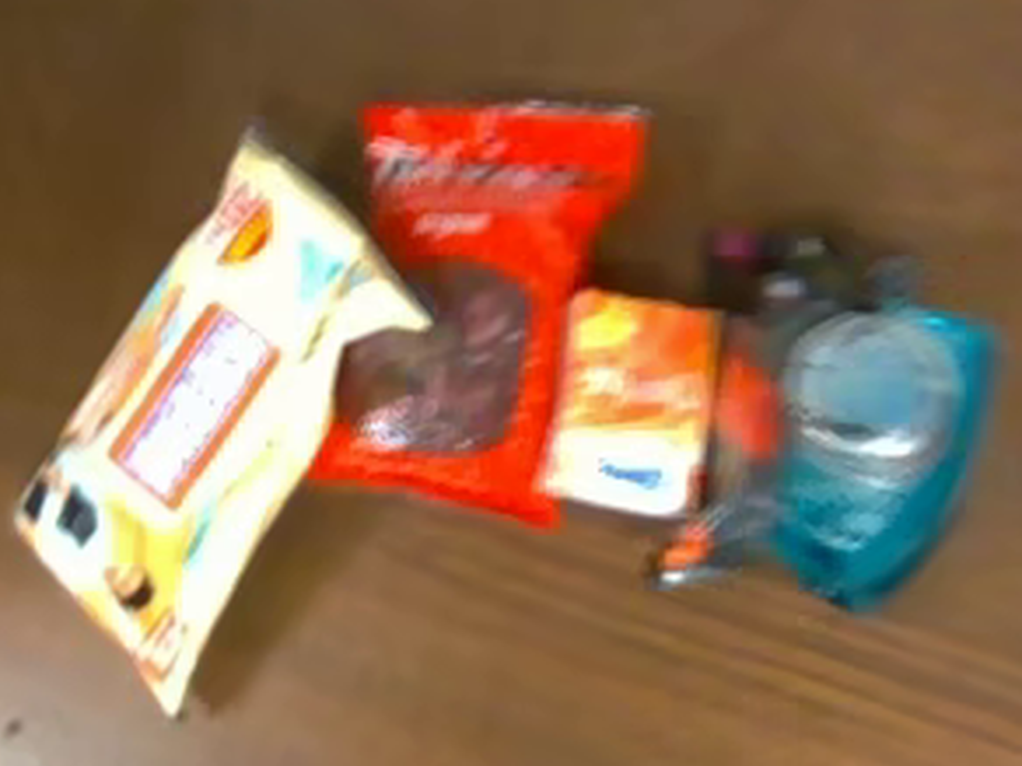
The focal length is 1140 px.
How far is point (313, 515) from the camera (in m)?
0.484
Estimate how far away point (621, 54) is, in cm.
47.6
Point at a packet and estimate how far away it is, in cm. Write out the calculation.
Position in the image: (162, 487)
Edges: (91, 614), (345, 216)
Size in the image = √((345 - 91)² + (614 - 216)²) = 472 px
Real size ≈ 19.7 cm
Distance = focal length × real size / size in the image = 1140 × 19.7 / 472 = 47.6 cm
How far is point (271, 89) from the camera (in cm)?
54.3
